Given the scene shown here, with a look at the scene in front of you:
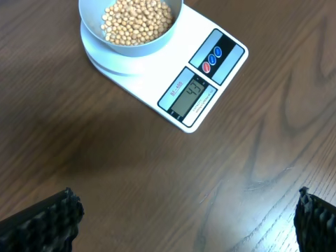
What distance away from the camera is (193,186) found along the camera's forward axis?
29.7 cm

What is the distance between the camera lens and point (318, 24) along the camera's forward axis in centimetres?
33.4

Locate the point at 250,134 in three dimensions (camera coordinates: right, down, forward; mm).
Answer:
(114, 12, 306)

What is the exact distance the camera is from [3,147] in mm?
325

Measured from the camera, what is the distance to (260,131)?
30.6 cm

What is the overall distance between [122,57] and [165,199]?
19.1 cm

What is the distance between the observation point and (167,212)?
0.293 meters

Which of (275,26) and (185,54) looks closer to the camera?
(185,54)

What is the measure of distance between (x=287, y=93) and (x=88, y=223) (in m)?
0.324

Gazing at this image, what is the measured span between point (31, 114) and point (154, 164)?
0.185m

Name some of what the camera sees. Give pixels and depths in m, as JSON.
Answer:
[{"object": "scale", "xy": [174, 70], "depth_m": 0.308}]

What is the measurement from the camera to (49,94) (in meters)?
0.337

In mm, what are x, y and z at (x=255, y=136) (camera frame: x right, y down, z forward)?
(121, 14, 305)

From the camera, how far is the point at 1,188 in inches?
12.36

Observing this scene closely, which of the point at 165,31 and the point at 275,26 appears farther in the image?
the point at 275,26

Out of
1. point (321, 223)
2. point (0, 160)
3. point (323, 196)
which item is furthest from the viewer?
point (0, 160)

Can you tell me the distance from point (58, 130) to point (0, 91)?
10.5 cm

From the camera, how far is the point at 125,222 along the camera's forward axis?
294 millimetres
